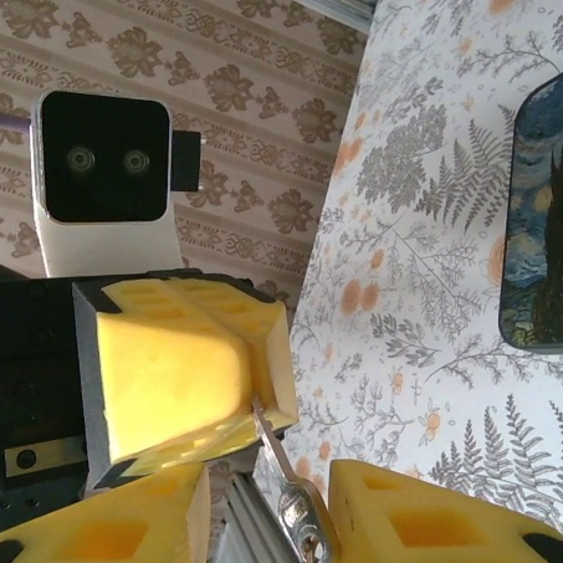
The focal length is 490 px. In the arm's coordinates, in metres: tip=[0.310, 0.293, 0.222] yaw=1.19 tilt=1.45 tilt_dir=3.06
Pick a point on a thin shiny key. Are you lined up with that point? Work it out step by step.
Thin shiny key: at (302, 512)
Where the gripper would land if it went straight down: right of the picture
Offset right in the picture ~ 0.010 m (measured in the arm's xy plane; from this camera angle, the point appears left of the landing spot)
Offset up in the picture ~ -0.010 m
Picture right, in the arm's axes = (cos(yaw), sin(yaw)) = (cos(1.19), sin(1.19)) = (0.372, 0.928)
Picture up, in the arm's axes = (-sin(yaw), cos(yaw)) = (-0.928, 0.372)
Move = offset right * picture right + offset up * picture up = 0.010 * (0.372, 0.928) + (-0.010) * (-0.928, 0.372) = (0.013, 0.006) m
New position = tip + move = (0.310, 0.293) + (0.013, 0.006) = (0.323, 0.299) m
Length of the move = sqrt(0.013**2 + 0.006**2) = 0.014 m
Lined up (within 0.02 m)? 0.014 < 0.02, so yes
